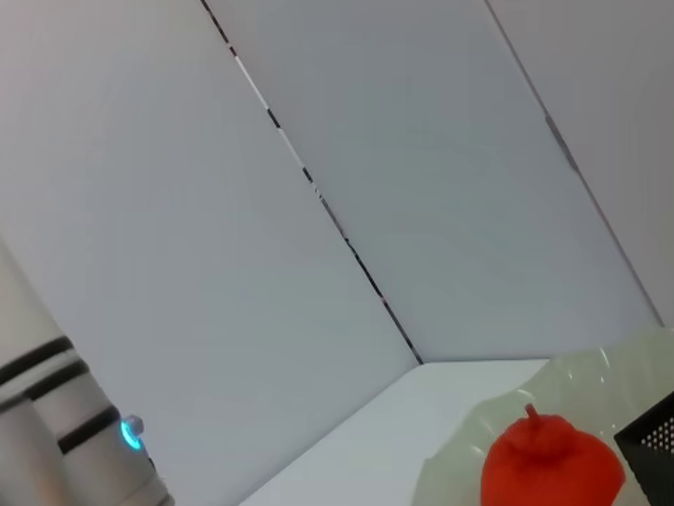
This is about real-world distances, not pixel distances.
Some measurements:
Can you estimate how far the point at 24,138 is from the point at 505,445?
around 23.3 inches
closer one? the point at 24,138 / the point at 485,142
the point at 485,142
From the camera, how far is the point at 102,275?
around 34.8 inches
